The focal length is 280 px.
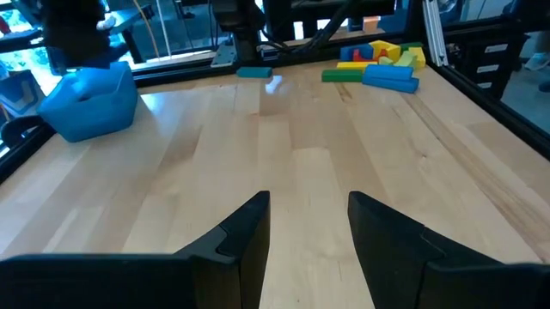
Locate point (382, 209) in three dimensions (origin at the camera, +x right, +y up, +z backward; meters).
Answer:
(0.033, -0.016, -0.087)

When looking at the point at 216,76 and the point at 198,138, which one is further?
the point at 216,76

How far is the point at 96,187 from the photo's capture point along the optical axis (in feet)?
1.211

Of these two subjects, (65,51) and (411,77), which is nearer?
(65,51)

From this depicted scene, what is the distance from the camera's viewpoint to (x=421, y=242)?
0.065 meters

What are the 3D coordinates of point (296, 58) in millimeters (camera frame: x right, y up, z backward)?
(42, 216, -608)

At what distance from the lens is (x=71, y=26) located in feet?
1.001

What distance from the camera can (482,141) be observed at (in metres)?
0.342

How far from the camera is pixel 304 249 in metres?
0.258

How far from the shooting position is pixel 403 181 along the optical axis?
1.006 ft

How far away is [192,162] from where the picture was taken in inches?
15.10

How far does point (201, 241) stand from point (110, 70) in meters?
0.649

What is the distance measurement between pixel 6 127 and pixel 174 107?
28.1 cm

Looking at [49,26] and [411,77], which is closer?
[49,26]

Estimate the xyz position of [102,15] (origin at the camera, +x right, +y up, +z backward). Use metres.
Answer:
(-0.223, 0.182, -0.350)

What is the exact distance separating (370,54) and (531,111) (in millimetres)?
1683

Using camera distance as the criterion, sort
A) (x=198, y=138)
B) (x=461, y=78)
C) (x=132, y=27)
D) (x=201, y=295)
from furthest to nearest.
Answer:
(x=132, y=27), (x=461, y=78), (x=198, y=138), (x=201, y=295)

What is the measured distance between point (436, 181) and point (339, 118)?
0.170m

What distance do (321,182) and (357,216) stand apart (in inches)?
9.09

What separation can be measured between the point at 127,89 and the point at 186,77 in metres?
0.147

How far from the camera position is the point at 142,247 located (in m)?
0.282

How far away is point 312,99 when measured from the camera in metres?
0.480

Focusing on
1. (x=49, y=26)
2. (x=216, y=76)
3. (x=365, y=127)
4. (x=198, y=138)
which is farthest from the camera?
(x=216, y=76)
